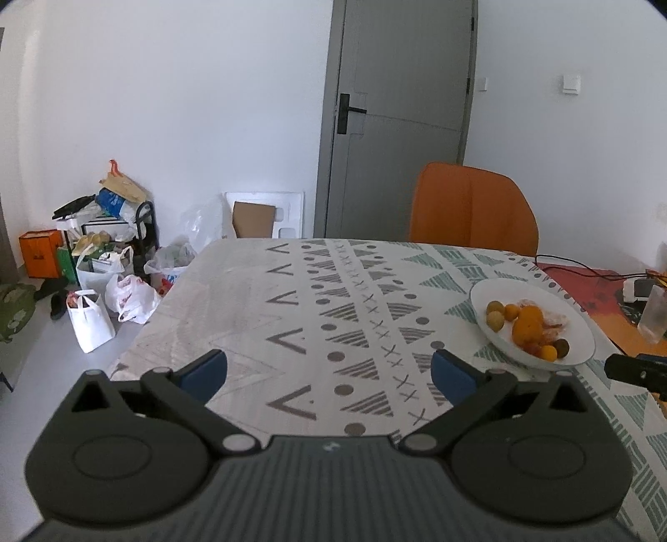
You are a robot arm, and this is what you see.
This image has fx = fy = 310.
Point to the grey door, then give the depth in centimetres. Don't guess: give "skip" if it isn't shown.
x=400, y=117, 159 cm
